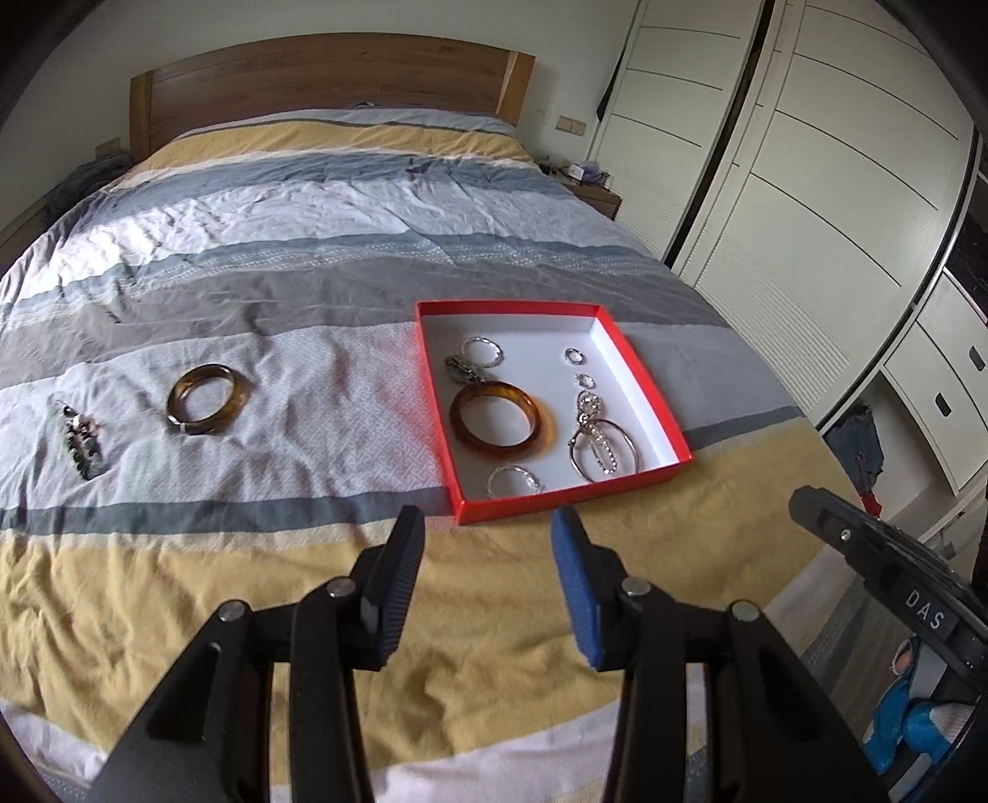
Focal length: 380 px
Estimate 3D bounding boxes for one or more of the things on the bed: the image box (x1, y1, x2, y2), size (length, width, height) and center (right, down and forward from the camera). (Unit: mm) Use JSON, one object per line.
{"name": "red box", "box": [416, 300, 692, 524], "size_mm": [219, 214, 33], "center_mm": [50, -8, 332]}

